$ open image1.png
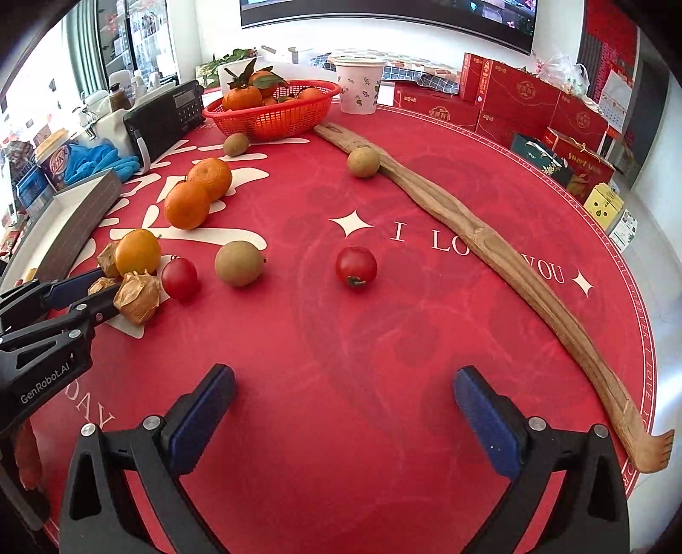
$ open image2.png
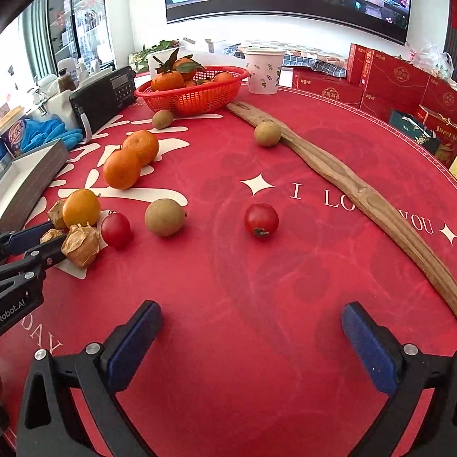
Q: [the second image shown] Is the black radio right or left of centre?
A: left
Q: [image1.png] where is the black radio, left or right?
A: left
